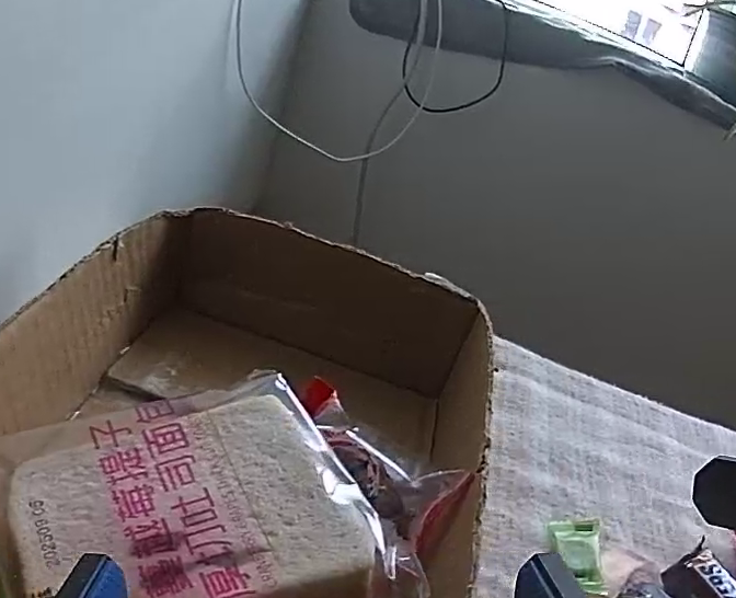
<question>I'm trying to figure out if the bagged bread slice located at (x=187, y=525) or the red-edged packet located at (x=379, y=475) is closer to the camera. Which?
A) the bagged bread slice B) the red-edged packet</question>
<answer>A) the bagged bread slice</answer>
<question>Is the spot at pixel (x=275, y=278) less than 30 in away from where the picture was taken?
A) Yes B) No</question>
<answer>A) Yes</answer>
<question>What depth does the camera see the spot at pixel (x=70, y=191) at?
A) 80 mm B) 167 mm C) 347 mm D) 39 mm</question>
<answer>C) 347 mm</answer>
